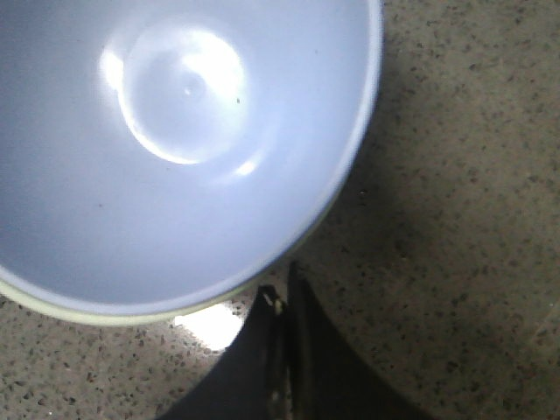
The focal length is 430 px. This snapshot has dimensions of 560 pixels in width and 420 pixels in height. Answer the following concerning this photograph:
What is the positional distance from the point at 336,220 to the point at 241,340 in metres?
0.085

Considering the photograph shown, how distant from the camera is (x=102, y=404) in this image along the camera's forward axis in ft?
0.514

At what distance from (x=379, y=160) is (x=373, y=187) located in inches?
0.44

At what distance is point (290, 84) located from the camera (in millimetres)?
144

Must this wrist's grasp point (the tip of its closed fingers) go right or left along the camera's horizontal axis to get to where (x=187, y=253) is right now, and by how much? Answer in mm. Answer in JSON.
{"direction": "left", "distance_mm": 28}

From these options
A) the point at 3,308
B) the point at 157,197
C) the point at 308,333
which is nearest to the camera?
the point at 308,333

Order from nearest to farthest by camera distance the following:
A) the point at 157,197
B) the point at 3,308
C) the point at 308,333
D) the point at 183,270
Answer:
the point at 308,333, the point at 183,270, the point at 157,197, the point at 3,308

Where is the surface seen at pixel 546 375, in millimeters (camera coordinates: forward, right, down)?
(147, 90, 60)

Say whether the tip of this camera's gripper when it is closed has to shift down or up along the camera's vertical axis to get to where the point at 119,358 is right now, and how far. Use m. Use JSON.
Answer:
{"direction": "down", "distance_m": 0.026}

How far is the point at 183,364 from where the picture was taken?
0.157 meters

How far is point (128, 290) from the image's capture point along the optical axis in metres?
0.113

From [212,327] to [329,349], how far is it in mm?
87

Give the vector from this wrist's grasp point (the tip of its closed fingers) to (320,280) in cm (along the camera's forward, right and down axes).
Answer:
(4.2, 1.3, -0.2)

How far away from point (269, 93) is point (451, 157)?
0.074 m

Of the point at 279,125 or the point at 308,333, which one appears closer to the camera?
the point at 308,333

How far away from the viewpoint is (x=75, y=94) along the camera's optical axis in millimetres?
151

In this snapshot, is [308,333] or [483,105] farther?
[483,105]

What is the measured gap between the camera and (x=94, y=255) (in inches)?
4.85

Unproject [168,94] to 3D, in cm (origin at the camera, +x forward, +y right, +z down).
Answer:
(16.0, -4.3, -4.0)

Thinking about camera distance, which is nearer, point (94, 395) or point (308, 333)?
point (308, 333)

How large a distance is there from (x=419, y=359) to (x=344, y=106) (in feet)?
0.312

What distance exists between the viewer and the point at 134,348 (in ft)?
0.523

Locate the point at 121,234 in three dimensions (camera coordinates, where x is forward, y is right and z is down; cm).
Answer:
(13.1, -4.9, 1.0)

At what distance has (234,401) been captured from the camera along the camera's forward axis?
6.6 centimetres

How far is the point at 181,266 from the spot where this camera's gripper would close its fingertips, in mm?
32

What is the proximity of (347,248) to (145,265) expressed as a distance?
75 millimetres

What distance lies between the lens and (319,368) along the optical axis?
7.5 cm
